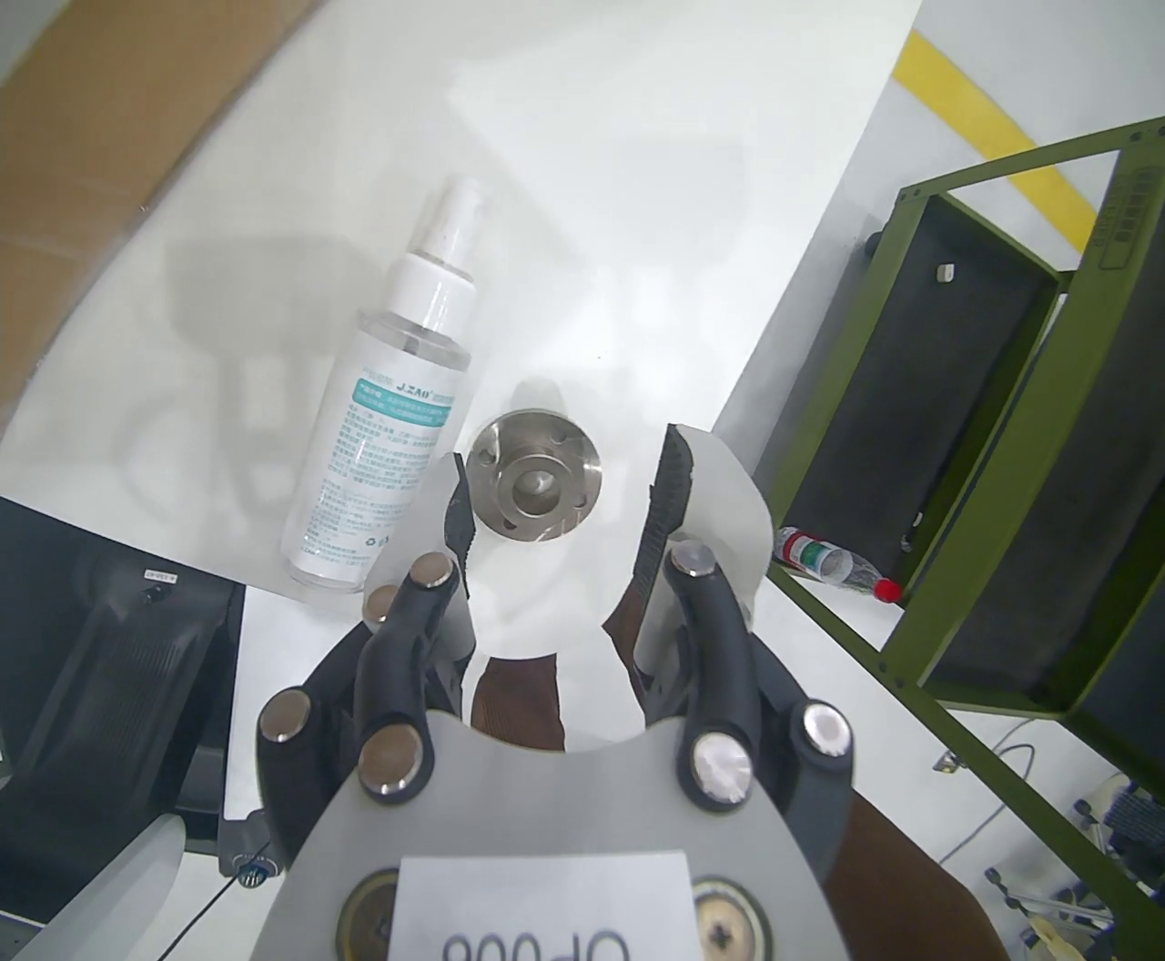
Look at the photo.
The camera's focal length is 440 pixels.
Q1. How far away from the viewer does the spray bottle sit?
A1. 14.5 centimeters

Q2. Does the spray bottle stretch wider than 7 centimeters? True or false?
A2. false

Q3. Please estimate the real-world length of the spray bottle, taking its longest visible dimension.
A3. 14.6 centimeters

